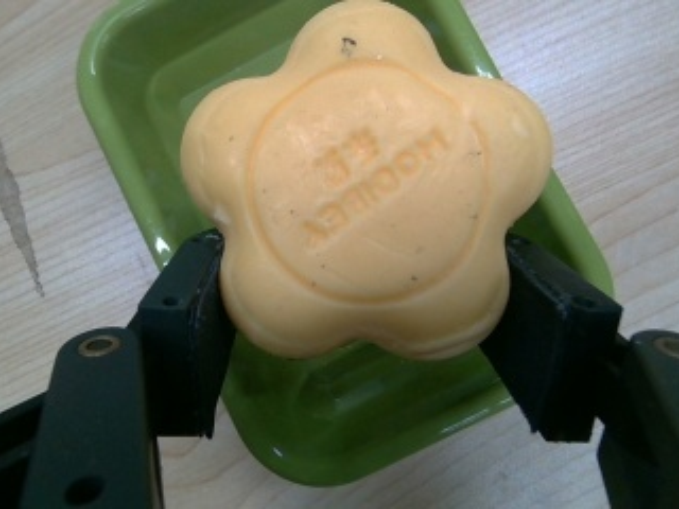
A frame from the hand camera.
Input: Can the camera see the soap right now? Reply YES or NO.
Output: YES
Input: Depth estimate for the green dish at (122, 64), please.
Output: about 112 millimetres
